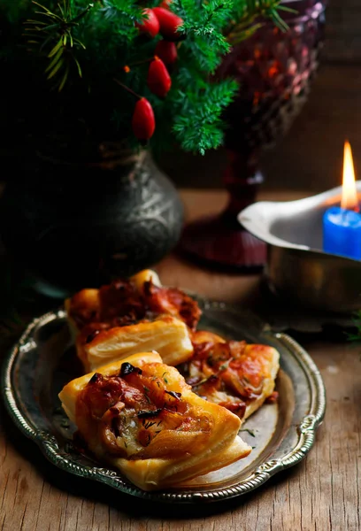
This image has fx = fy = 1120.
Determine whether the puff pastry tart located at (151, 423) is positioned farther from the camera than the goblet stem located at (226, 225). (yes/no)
No.
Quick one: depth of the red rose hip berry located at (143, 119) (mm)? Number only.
608
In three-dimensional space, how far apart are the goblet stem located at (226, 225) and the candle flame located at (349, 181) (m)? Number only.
0.130
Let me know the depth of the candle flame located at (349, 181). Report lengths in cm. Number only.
71.4
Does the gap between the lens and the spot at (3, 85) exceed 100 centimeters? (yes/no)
No.
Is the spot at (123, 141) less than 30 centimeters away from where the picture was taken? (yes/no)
No.
